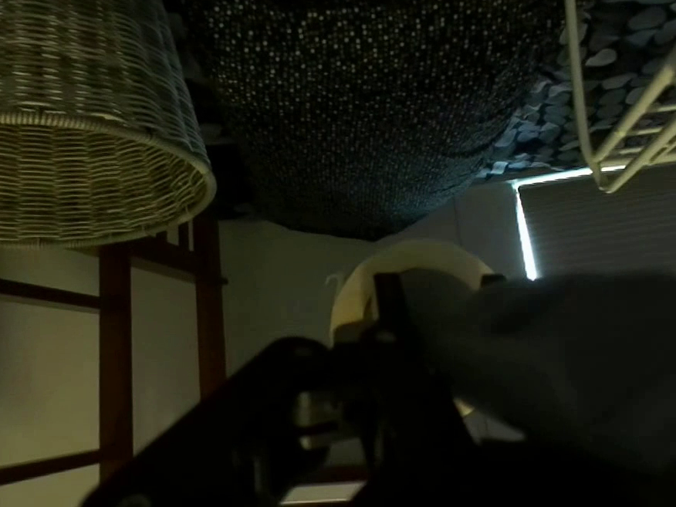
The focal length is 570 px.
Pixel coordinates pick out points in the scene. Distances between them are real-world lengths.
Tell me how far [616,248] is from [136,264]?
43.91 inches

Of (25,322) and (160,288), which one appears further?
(160,288)

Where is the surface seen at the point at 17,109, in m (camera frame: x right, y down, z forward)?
(-0.192, -0.086, 0.336)

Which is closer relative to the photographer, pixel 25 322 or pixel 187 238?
pixel 25 322

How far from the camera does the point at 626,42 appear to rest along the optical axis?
0.825 metres

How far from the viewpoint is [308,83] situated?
63.7 cm

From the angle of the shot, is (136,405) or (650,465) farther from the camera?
(136,405)

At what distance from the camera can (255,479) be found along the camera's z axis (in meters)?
0.103

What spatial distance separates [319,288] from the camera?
1490mm

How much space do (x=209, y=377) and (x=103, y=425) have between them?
0.389m

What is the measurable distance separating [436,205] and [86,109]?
77.5 centimetres

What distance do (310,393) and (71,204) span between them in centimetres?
53.8

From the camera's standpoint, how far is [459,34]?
2.059ft

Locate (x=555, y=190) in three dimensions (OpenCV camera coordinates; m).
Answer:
(0.539, -0.158, 1.410)

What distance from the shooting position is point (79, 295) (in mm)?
1069

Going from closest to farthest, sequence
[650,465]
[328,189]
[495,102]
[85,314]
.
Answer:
[650,465] → [495,102] → [328,189] → [85,314]

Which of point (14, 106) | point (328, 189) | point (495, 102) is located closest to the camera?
point (14, 106)

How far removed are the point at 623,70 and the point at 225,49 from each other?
65.9 centimetres

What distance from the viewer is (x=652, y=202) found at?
4.415 feet

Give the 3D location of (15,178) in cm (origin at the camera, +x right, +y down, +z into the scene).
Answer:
(-31.8, -7.4, 55.4)

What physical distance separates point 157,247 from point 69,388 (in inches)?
16.03

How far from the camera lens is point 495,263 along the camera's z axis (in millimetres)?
1407

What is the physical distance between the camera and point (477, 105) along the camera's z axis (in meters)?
0.714
